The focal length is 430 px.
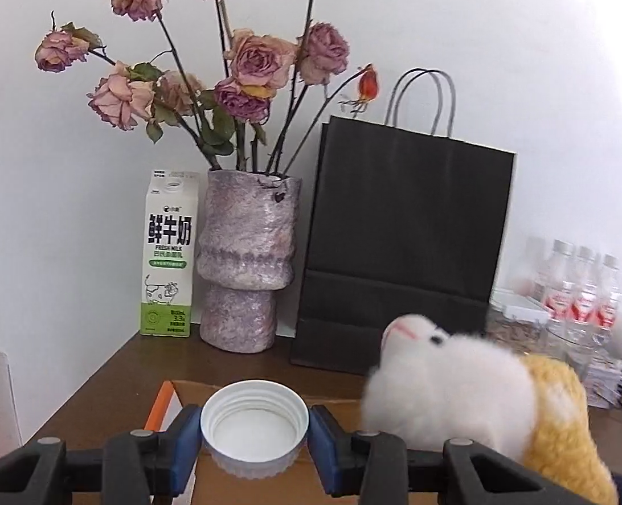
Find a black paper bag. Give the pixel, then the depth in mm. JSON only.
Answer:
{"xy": [402, 254], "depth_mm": 542}

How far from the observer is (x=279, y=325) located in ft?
2.124

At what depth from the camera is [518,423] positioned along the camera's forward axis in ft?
0.414

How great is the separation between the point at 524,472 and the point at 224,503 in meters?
0.269

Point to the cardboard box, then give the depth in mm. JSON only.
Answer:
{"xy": [260, 499], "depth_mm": 290}

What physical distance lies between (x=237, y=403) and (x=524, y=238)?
640 mm

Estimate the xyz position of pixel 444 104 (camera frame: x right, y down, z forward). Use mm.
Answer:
(209, -232, 612)

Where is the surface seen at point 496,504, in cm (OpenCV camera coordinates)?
(3.6, 4.4, 6.2)

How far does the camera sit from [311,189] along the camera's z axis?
0.608 m

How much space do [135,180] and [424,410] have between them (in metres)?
0.633

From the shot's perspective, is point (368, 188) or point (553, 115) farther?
point (553, 115)

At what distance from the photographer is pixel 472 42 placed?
59.4 centimetres

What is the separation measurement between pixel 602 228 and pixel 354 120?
19.51 inches

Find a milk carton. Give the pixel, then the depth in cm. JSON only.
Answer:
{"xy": [170, 254], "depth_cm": 55.7}

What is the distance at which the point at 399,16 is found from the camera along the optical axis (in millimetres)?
589

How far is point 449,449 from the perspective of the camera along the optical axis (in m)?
0.091

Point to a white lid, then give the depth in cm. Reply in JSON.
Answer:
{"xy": [254, 427], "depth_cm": 13.2}

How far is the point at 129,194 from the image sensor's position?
64.4cm

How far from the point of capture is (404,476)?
0.078m

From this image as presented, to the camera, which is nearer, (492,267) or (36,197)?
(492,267)
